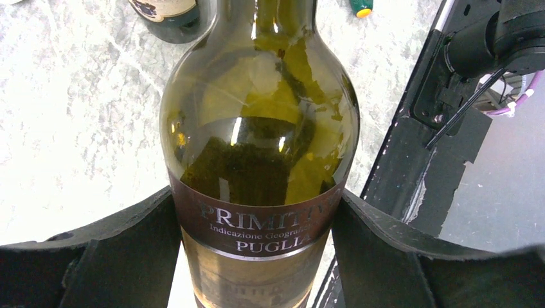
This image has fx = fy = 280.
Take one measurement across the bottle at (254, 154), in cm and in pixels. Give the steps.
Physical size ≈ 6.5 cm
Endpoints: (164, 154), (353, 154)
Size in pixels = 353 - 164 = 189 px
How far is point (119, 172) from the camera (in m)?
0.295
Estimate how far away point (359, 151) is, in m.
0.339
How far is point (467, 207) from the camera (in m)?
0.360
